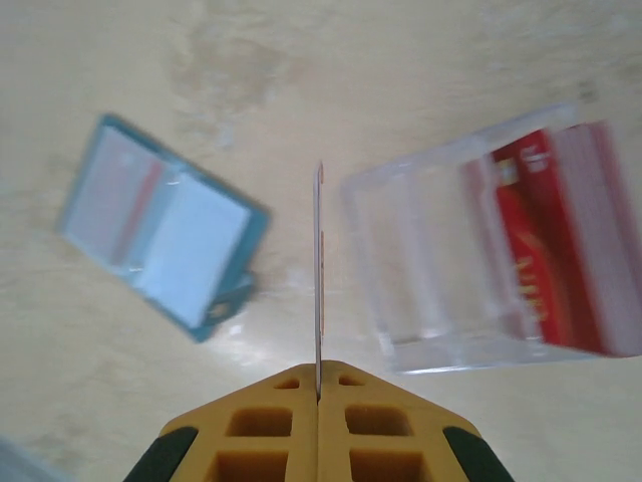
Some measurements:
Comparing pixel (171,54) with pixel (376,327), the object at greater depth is pixel (171,54).
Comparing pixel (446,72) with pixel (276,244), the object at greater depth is pixel (276,244).
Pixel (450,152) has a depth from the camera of 0.228 metres.
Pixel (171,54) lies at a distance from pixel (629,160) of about 0.293 metres.
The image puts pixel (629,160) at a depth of 0.202 metres.
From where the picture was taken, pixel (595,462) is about 0.212 metres away.
